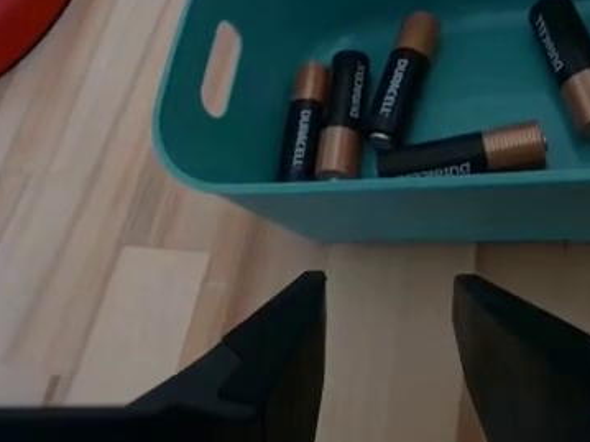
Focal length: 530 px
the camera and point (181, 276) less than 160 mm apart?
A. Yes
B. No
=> B. No
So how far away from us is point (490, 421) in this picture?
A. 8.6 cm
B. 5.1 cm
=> A. 8.6 cm
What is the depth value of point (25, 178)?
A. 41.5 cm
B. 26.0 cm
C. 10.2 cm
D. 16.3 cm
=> B. 26.0 cm
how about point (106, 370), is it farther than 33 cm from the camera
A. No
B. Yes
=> A. No
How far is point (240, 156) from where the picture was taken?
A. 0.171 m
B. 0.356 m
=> A. 0.171 m
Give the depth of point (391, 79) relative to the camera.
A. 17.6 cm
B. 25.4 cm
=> A. 17.6 cm
